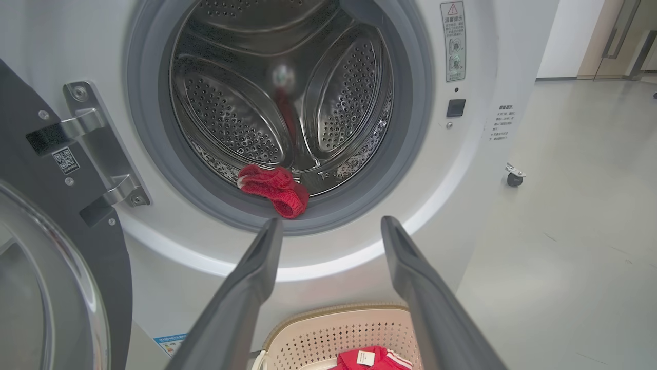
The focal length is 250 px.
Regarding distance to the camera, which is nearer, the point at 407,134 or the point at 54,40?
the point at 54,40

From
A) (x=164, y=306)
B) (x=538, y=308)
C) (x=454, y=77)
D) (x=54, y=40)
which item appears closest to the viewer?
(x=54, y=40)

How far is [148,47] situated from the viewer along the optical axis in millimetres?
218

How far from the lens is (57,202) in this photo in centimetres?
19.5

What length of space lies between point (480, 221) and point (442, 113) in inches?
8.18

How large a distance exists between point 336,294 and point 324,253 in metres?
0.090

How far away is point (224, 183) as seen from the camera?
33.5 centimetres

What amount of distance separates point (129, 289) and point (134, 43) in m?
0.238

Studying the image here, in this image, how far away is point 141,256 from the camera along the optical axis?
31.0 cm

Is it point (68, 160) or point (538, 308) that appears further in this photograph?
point (538, 308)

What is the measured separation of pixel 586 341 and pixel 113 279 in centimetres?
97.3

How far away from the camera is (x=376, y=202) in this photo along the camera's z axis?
0.353m

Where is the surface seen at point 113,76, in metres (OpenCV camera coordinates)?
(-0.194, -0.092, 0.221)

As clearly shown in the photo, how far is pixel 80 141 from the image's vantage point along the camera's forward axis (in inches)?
9.16

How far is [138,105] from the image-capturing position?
241 mm

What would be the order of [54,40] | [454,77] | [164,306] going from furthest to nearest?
[164,306], [454,77], [54,40]

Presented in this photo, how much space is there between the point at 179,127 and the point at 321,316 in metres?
0.354

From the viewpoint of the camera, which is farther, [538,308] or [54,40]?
[538,308]

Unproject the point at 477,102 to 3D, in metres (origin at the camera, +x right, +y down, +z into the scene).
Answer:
(0.165, -0.083, 0.273)

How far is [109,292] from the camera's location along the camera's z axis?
0.227 meters

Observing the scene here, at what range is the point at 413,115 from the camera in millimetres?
284

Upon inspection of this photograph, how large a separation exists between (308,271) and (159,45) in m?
0.335

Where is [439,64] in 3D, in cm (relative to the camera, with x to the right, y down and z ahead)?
(11.4, -11.5, 25.4)
